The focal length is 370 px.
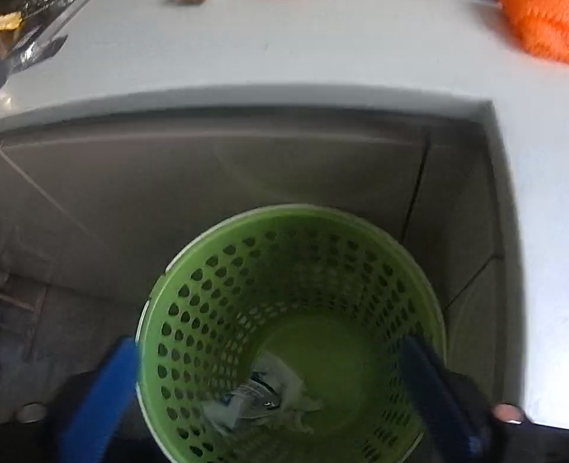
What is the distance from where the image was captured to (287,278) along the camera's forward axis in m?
0.45

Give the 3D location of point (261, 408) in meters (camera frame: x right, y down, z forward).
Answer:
(-0.032, 0.255, 0.485)

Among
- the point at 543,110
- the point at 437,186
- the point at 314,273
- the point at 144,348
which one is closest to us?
the point at 543,110

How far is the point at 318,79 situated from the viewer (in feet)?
0.65

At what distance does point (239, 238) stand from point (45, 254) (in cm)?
66.8

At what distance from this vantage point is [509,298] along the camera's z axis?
0.14 metres

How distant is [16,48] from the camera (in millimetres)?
319

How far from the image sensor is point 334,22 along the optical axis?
0.745ft

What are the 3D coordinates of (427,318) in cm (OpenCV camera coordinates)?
(11.9, 7.1, 28.2)

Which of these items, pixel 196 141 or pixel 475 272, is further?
pixel 196 141

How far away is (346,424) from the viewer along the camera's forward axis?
1.497 feet

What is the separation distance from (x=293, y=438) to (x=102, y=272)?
572 mm

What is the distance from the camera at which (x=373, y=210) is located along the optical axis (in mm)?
329

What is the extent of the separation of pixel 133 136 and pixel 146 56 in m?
0.07

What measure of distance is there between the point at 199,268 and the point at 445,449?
0.31m

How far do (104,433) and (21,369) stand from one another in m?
1.38

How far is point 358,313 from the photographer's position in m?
0.48

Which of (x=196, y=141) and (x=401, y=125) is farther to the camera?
(x=196, y=141)

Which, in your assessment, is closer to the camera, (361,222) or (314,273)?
(361,222)

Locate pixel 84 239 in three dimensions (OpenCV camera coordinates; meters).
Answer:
(-0.350, 0.013, 0.575)

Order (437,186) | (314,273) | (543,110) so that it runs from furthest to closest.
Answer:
(314,273), (437,186), (543,110)

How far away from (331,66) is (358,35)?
4.2cm

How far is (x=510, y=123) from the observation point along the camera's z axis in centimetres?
16.7
